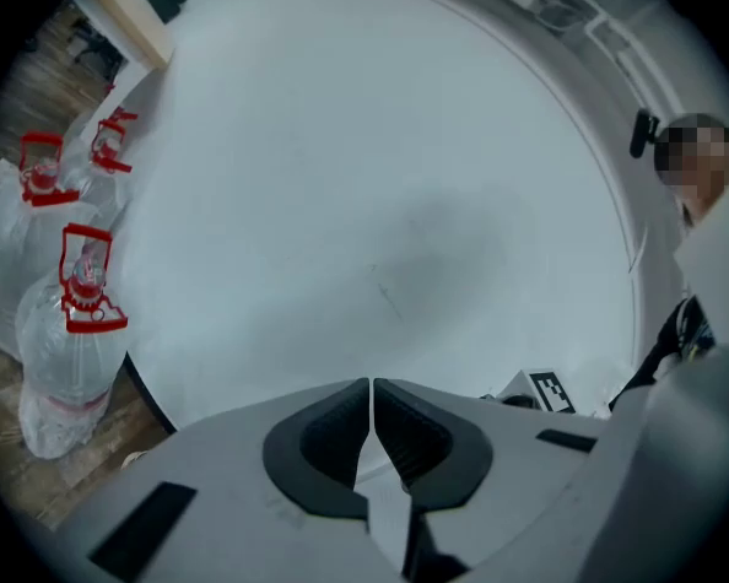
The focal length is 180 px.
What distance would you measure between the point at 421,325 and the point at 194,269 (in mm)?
537

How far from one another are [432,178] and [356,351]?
425mm

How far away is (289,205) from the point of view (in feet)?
1.168

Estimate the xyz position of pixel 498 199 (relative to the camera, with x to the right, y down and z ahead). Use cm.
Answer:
(34.3, -23.6, 38.4)

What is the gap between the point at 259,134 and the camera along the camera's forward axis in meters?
0.333

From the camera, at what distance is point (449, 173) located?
37.4cm

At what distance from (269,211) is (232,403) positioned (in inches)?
18.51

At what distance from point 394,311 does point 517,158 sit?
58.3cm

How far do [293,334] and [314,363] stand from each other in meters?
0.078

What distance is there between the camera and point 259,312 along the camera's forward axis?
365mm

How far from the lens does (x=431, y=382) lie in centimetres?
38.8

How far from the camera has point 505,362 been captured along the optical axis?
0.395 meters

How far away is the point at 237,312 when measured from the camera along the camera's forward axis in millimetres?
360

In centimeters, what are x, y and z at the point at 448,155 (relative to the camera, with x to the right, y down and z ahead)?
(20.5, -33.4, 37.1)

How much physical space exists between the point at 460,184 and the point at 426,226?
0.148m

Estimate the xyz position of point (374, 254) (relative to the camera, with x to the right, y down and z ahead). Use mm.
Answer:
(22, -76, 377)

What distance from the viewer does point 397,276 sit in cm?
38.2

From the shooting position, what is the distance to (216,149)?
12.76 inches
